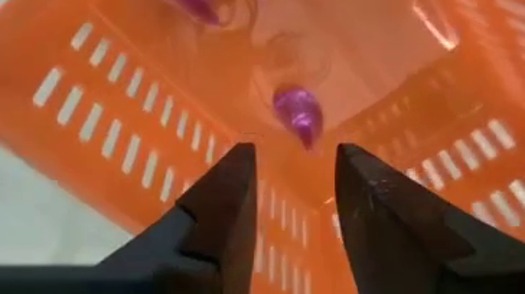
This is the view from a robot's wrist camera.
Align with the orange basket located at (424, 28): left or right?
Right
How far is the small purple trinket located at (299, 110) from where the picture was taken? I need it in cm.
16.9 cm
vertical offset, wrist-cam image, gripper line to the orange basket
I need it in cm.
2.1 cm up
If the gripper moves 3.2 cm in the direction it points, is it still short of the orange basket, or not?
Yes
